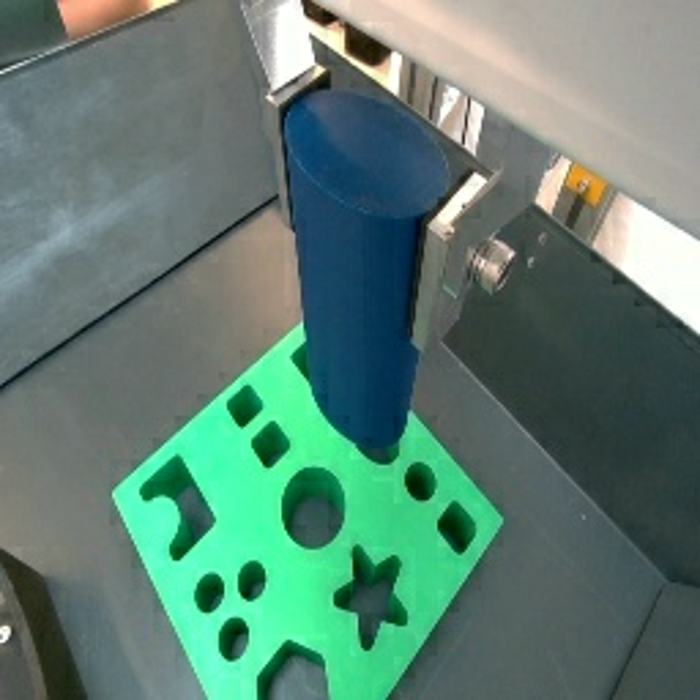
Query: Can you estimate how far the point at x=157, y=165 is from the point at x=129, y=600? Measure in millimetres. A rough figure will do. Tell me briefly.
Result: Estimated: 365 mm.
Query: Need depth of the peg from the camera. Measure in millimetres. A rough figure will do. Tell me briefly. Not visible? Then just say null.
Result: Roughly 138 mm.
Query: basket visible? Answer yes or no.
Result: No.
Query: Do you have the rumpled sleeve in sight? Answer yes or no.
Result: No.
